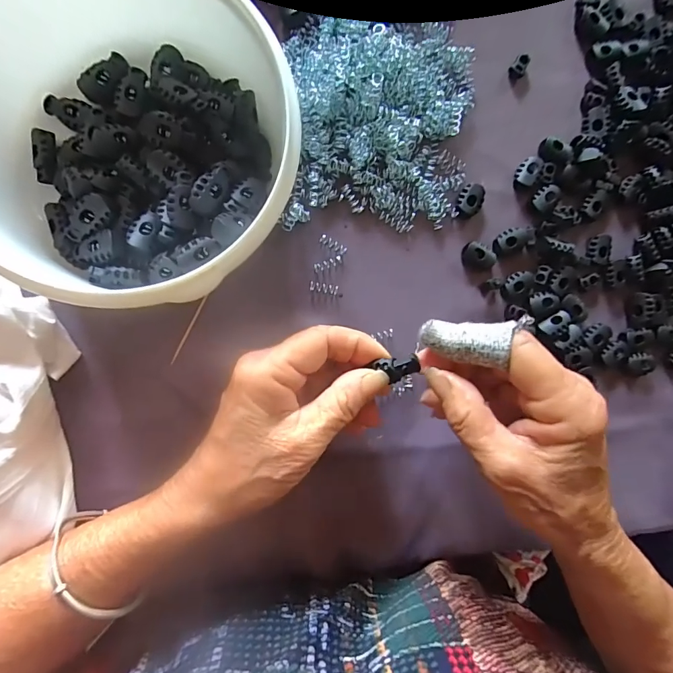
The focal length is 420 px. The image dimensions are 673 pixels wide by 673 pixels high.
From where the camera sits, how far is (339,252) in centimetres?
27.1

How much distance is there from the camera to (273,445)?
0.199 metres

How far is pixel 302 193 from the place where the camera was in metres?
0.264

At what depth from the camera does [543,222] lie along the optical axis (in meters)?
0.287

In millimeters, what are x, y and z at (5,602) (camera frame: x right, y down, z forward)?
(-157, 126, 197)

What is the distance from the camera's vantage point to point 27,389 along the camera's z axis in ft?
0.719

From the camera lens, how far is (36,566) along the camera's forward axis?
0.207 meters

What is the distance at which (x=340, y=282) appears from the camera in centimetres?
27.4

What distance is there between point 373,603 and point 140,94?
331 millimetres

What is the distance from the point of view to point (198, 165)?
22.7cm

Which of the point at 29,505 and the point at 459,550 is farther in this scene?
the point at 459,550

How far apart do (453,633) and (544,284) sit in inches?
8.62

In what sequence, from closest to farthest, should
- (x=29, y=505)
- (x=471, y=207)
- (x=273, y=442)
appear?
(x=273, y=442), (x=29, y=505), (x=471, y=207)

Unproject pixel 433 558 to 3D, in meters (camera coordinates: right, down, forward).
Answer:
(0.066, 0.151, 0.282)

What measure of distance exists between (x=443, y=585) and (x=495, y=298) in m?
0.186

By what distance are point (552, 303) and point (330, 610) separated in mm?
238

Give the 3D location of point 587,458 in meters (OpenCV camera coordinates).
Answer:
(0.112, 0.054, 0.185)

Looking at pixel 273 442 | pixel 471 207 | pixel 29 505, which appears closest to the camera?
pixel 273 442

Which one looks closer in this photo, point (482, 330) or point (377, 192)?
point (482, 330)

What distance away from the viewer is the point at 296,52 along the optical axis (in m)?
0.255

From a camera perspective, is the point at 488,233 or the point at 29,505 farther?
the point at 488,233

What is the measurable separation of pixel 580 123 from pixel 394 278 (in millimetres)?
173

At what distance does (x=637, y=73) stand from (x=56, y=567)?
46.4 centimetres
